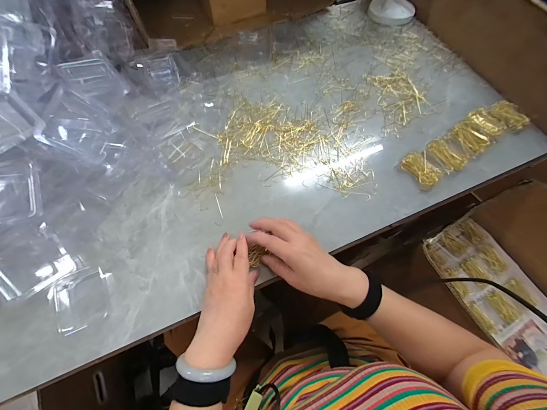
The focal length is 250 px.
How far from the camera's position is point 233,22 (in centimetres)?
64.6

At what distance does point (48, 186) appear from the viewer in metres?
0.391

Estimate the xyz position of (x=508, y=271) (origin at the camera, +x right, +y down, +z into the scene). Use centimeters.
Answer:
(62.5, 17.6, 65.8)

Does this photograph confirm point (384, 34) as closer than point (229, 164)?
No

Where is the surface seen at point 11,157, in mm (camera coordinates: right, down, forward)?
(-379, -68, 359)

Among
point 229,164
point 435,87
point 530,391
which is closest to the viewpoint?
point 530,391

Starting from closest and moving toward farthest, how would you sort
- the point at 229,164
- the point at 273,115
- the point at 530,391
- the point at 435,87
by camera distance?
1. the point at 530,391
2. the point at 229,164
3. the point at 273,115
4. the point at 435,87

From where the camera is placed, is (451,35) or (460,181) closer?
(460,181)

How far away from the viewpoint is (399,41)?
2.140 feet

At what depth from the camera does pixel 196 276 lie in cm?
37.3

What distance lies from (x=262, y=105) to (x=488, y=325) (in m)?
0.731

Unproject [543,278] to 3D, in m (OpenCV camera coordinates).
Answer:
(0.694, 0.189, 0.636)

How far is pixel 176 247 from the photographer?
0.391 m

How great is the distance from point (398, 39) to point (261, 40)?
36.6 cm

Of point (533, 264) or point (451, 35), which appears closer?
point (533, 264)

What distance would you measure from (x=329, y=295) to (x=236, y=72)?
50.8 centimetres

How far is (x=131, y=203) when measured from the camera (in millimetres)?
422

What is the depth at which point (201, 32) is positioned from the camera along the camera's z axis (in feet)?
2.030

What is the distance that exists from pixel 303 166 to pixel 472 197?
65.9cm

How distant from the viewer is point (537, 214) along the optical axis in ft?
1.875

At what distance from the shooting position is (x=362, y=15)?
70.4 centimetres

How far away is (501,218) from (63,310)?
958 mm

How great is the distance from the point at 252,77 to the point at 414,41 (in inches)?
17.79
